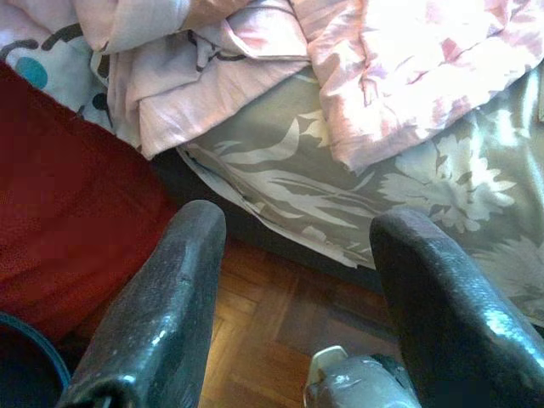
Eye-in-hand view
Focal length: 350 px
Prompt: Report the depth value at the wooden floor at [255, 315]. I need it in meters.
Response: 0.661

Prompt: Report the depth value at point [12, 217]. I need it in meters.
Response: 0.428

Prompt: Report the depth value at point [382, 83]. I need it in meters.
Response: 0.273

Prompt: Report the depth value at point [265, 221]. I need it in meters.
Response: 0.468

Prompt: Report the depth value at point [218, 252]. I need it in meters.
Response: 0.086

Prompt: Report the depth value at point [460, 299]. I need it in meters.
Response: 0.060

